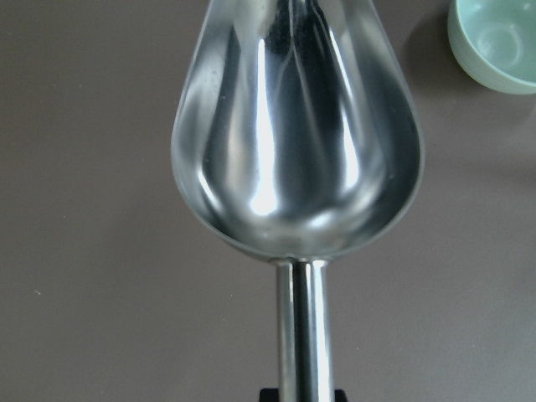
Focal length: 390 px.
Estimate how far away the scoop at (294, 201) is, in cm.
15.0
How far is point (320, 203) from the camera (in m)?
0.141
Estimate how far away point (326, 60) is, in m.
0.150
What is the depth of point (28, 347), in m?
0.330
